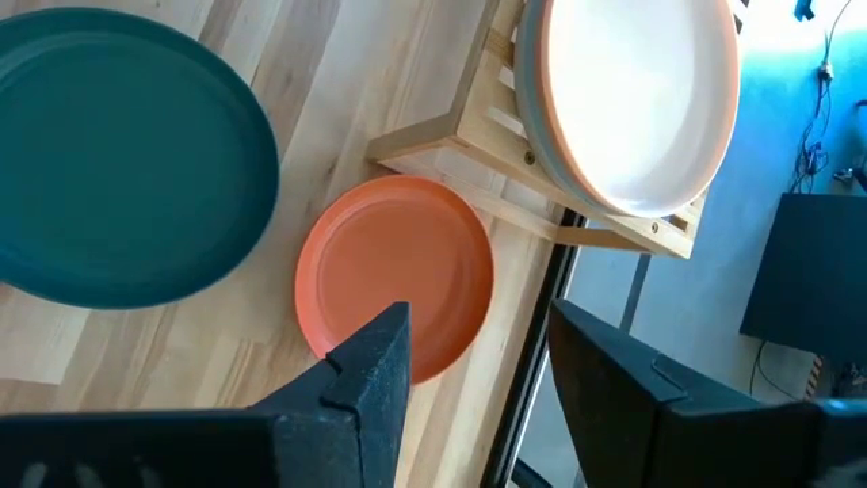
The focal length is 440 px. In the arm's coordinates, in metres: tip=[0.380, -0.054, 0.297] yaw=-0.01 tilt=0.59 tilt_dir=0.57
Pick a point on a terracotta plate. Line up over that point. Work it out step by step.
Terracotta plate: at (394, 277)
Where the gripper would land: (280, 249)
Gap right in the picture ≈ 0.102 m
Gap up in the picture ≈ -0.028 m
Picture right, in the arm's axes = (cos(yaw), sin(yaw)) = (cos(-0.01), sin(-0.01)) = (1.000, -0.010)
Picture up, in the arm's axes = (-sin(yaw), cos(yaw)) = (0.010, 1.000)
Move = gap right * picture right + gap up * picture up = 0.102 * (1.000, -0.010) + (-0.028) * (0.010, 1.000) = (0.102, -0.029) m
New position = tip + move = (0.380, -0.054) + (0.102, -0.029) = (0.482, -0.083) m
Length of the move = sqrt(0.102^2 + (-0.029)^2) = 0.106 m
Lined up before the move (within 0.02 m)? 0.106 >= 0.02, so no
